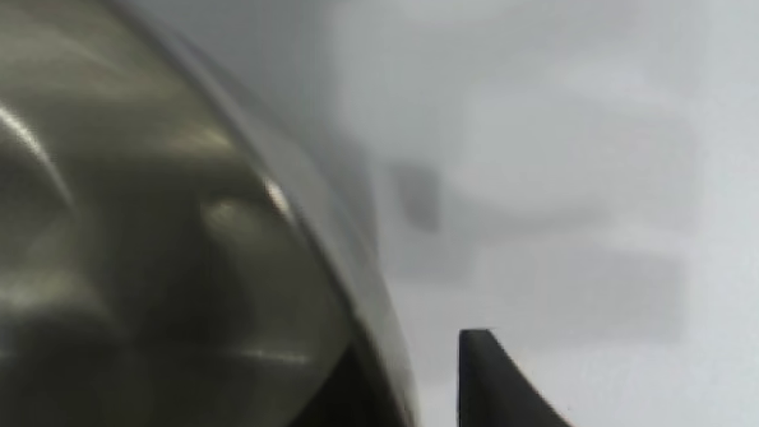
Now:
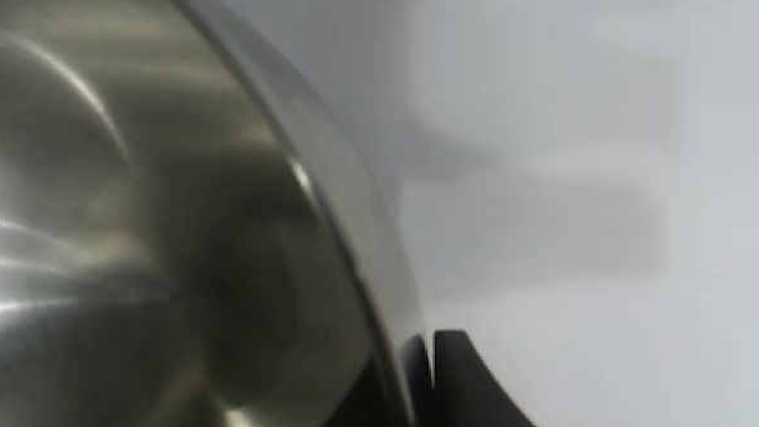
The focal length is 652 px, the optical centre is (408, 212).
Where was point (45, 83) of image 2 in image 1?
out of view
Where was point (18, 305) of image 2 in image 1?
out of view
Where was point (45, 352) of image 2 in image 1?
out of view
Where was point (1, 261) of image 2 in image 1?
out of view
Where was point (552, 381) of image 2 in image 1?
out of view
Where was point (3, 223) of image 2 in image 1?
out of view
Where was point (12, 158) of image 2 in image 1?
out of view
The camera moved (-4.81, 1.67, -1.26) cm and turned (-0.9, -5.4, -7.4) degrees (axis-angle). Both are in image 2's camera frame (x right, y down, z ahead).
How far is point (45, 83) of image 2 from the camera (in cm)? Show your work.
In image 1: out of view, so can't triangulate
Depth ~ 16.6 cm
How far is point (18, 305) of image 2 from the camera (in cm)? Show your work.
In image 1: out of view, so can't triangulate
Depth ~ 17.6 cm
